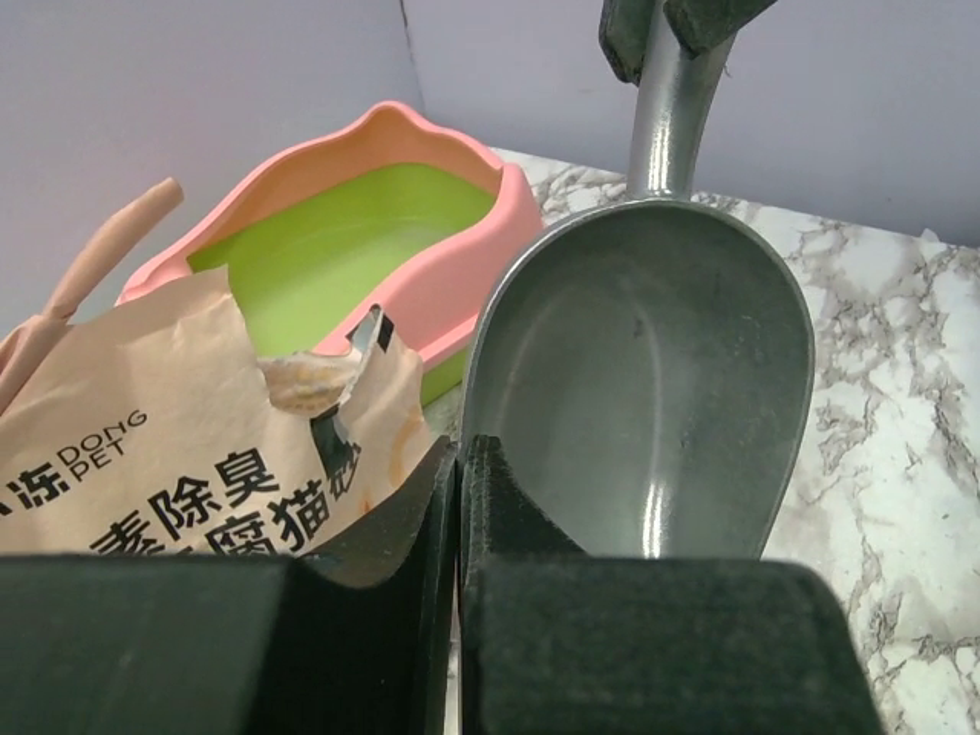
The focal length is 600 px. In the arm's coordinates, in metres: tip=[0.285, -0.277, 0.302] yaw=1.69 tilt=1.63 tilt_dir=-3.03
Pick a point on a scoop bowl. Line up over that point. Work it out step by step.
Scoop bowl: pixel (659, 385)
Spot straight below the gripper: (466, 450)
Error right in the picture: about 0.052 m
Error up in the picture: about 0.021 m
Picture right, in the arm's axes = (cos(yaw), sin(yaw)) = (cos(1.69), sin(1.69)) = (-0.119, 0.993)
Picture up, in the arm's axes = (-sin(yaw), cos(yaw)) = (-0.993, -0.119)
Move = error right * picture right + error up * picture up = 0.052 * (-0.119, 0.993) + 0.021 * (-0.993, -0.119) = (-0.027, 0.049) m
Target = tip + move = (0.285, -0.277) + (-0.027, 0.049) = (0.258, -0.228) m
Length of the move = sqrt((-0.027)^2 + 0.049^2) = 0.056 m
Lined up to begin with (within 0.02 m)? 0.056 >= 0.02, so no
